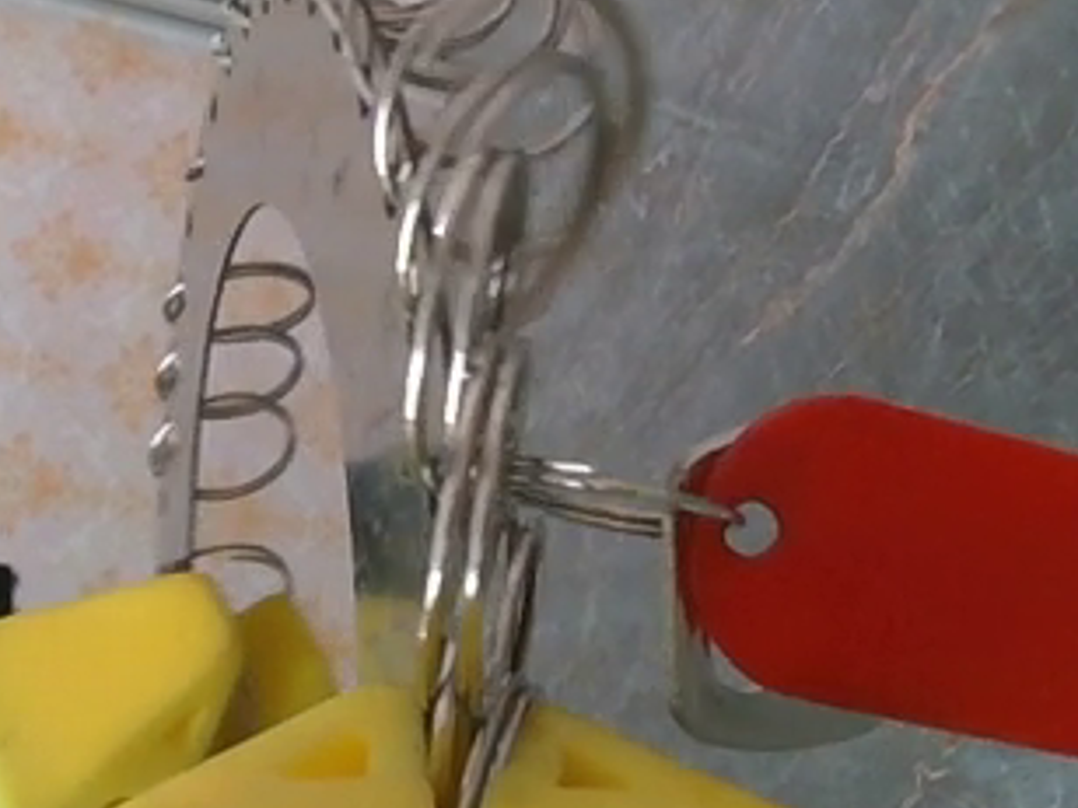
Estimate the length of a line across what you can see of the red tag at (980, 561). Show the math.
True size ≈ 2.1 cm
Opposite edges: (939, 726), (1011, 437)
Apparent size = √((1011 - 939)² + (726 - 437)²) = 298 px
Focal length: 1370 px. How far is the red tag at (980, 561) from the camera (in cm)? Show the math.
Depth = focal length · true size / apparent size = 1370 · 2.1 / 298 = 9.7 cm
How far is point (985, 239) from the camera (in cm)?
37.9
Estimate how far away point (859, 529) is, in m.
0.097
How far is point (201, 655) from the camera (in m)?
0.174
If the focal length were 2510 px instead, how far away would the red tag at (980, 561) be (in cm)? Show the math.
Depth = focal length · true size / apparent size = 2510 · 2.1 / 298 = 17.7 cm
